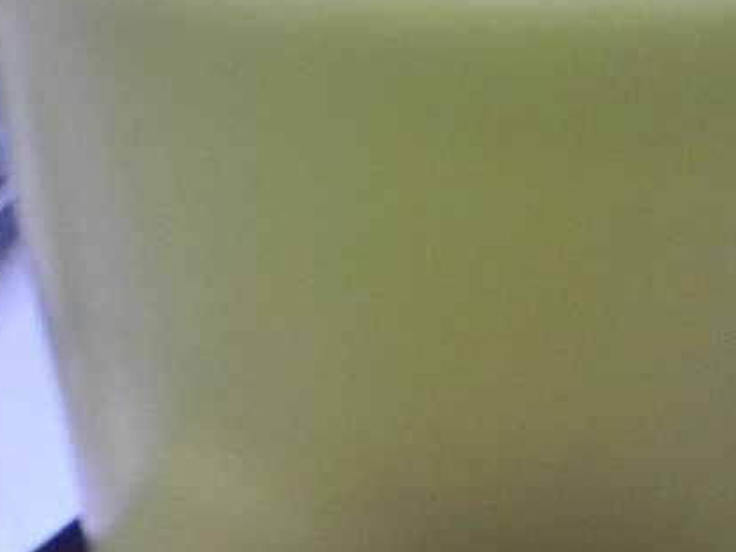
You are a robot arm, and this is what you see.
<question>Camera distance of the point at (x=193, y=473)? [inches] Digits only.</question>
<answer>2.2</answer>
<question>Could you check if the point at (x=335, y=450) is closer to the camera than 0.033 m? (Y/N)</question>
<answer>N</answer>
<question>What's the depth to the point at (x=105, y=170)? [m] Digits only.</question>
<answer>0.061</answer>
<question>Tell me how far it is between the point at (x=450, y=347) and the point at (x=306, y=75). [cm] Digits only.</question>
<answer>1.9</answer>
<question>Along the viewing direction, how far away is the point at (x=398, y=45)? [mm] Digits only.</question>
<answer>53</answer>
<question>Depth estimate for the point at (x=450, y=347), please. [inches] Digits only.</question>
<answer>1.9</answer>
